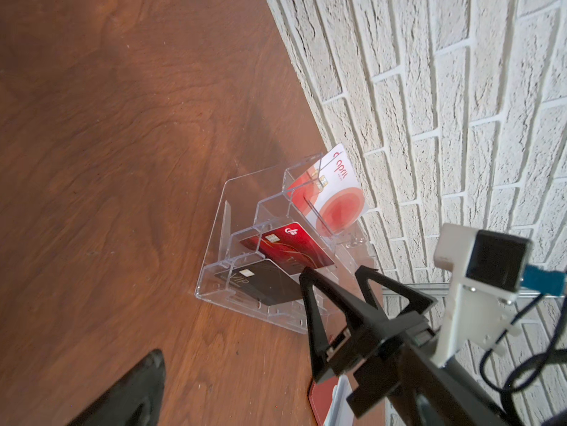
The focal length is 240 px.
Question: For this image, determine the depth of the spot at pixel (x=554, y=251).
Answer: Around 62 centimeters.

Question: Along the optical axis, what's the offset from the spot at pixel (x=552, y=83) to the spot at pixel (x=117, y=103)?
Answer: Around -22 centimeters.

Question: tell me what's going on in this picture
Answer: a clear tiered holder with three cards in it sits on a brown wooden surface next to a white brick wall, with a black robot gripper close by.

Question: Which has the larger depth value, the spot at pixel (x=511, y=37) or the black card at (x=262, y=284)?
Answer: The spot at pixel (x=511, y=37).

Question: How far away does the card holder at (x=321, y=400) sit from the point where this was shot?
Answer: Around 32 centimeters.

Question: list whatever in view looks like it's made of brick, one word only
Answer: wall

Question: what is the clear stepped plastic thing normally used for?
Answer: holding and displaying cards

